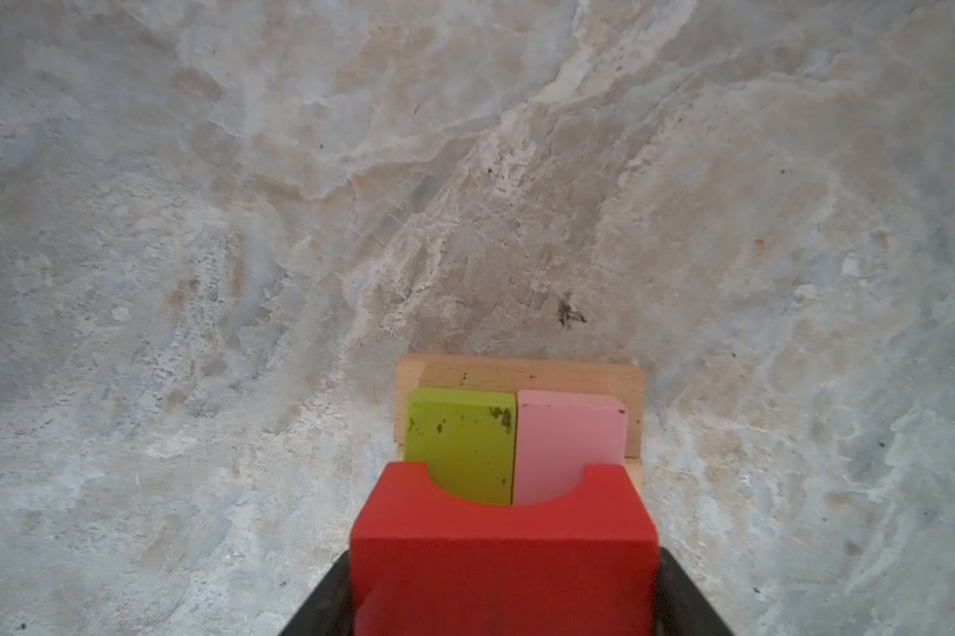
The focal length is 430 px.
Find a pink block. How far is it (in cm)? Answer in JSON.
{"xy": [571, 425], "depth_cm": 11.3}
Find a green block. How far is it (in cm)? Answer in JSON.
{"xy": [461, 422], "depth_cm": 11.4}
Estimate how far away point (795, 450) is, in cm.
14.3
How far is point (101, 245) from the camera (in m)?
0.141
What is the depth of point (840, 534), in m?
0.145
